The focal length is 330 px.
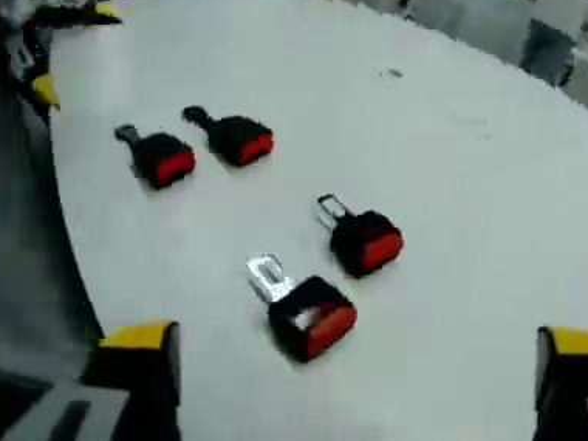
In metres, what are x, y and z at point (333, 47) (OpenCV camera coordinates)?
(0.070, -0.338, 0.574)

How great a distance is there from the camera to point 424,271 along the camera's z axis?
0.933 ft

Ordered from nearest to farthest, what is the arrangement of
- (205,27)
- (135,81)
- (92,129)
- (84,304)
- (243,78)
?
(84,304) → (92,129) → (135,81) → (243,78) → (205,27)

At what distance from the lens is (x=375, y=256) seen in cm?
25.4

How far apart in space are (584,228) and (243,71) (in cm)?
67.7

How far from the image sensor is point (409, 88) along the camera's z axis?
1.806ft

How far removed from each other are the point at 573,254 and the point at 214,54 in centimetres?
64.3

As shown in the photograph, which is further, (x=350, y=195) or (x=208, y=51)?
(x=208, y=51)

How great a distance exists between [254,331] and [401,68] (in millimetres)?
624

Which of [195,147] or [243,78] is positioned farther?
[243,78]

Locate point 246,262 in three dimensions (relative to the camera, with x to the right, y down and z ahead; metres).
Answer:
(-0.036, 0.031, 0.243)

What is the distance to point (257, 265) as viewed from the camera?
0.243m

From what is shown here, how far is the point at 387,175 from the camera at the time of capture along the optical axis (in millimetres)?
358

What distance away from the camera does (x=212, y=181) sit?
0.281 meters

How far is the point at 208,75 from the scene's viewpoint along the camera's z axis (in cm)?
38.4

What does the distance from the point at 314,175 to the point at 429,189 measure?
0.485 feet

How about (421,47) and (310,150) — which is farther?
(421,47)

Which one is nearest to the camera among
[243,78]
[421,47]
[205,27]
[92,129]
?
[92,129]

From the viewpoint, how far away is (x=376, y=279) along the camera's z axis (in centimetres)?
26.5

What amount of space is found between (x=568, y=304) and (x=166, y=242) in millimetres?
469

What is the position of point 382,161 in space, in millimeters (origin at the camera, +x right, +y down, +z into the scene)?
(105, -69, 373)

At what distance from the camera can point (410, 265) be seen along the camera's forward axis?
0.933 feet

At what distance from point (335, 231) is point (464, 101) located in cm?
57.2
